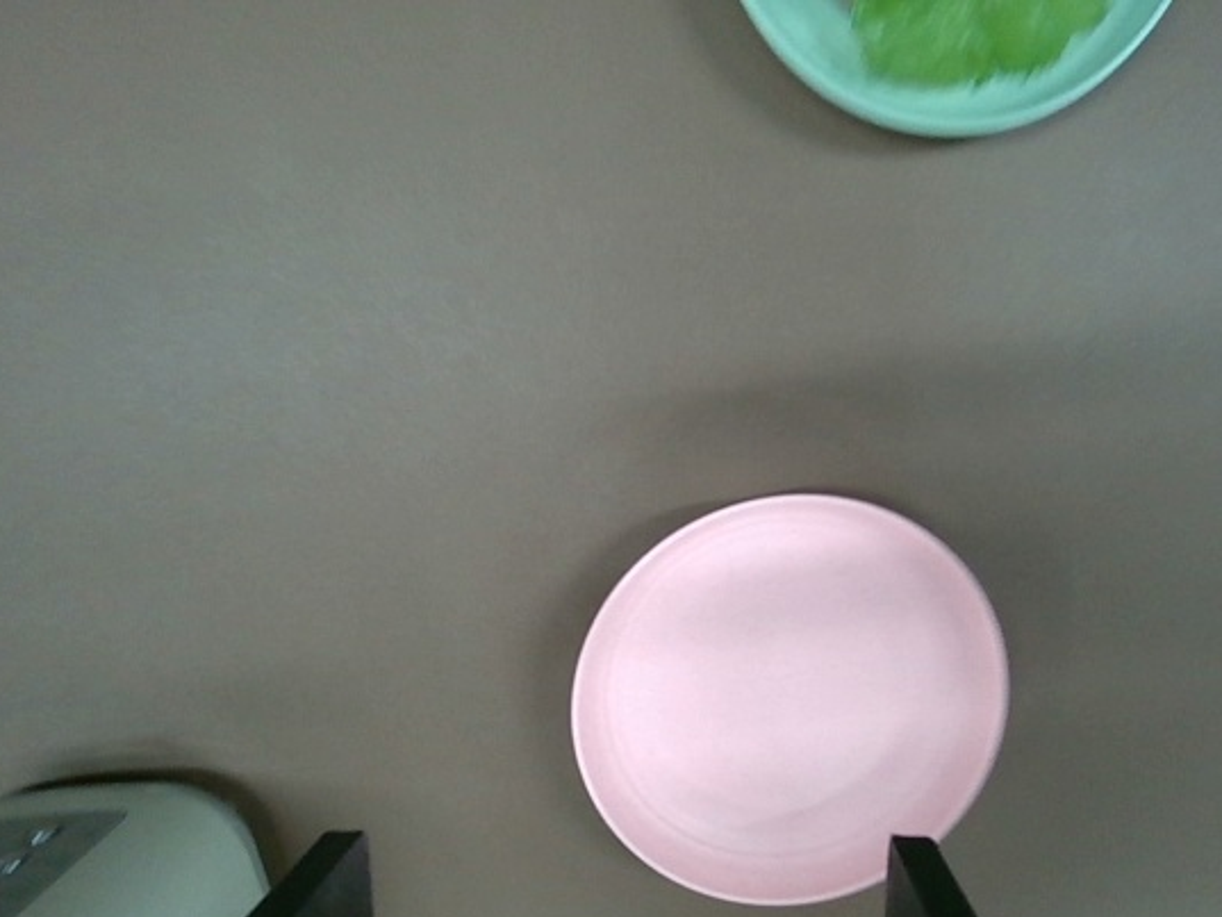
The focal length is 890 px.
The pink plate located at 795,683 is the goal: which vertical direction on screen gets the light blue plate located at 936,108 there? Answer: Down
In the robot's view, is the pink plate located at 795,683 narrower than 0.1 m? Return a boolean. Answer: False
Tell me: right or left, which way does the pink plate located at 795,683 have to move to be centred across the width of the photo? Answer: Left
Tell me: right or left, which way does the light blue plate located at 936,108 have to move to be centred across the width of the photo? Answer: Left
